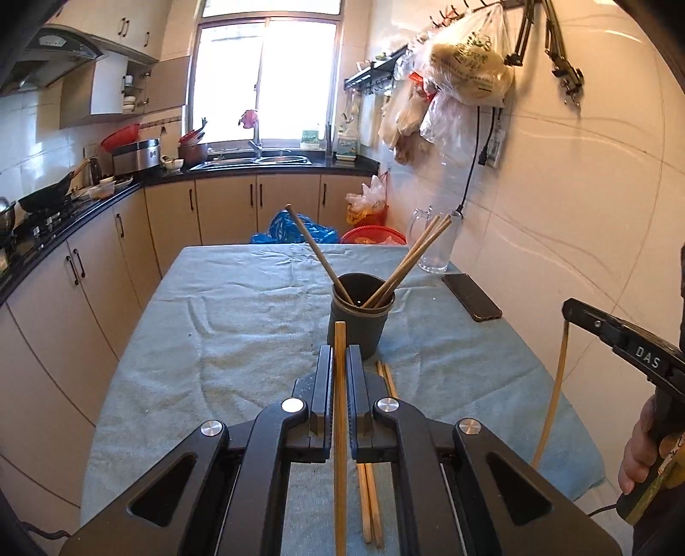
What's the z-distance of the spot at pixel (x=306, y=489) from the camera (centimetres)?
Roughly 20.4 centimetres from the viewpoint.
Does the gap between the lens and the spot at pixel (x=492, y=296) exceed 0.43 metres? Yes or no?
yes
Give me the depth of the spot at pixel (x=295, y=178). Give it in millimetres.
Its depth is about 1408 millimetres.
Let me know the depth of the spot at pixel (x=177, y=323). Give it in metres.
Around 0.375 metres.
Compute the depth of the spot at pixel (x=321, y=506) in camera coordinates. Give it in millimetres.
Its depth is about 189 millimetres.
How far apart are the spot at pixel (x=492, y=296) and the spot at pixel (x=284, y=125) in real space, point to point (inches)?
Around 74.1 inches.
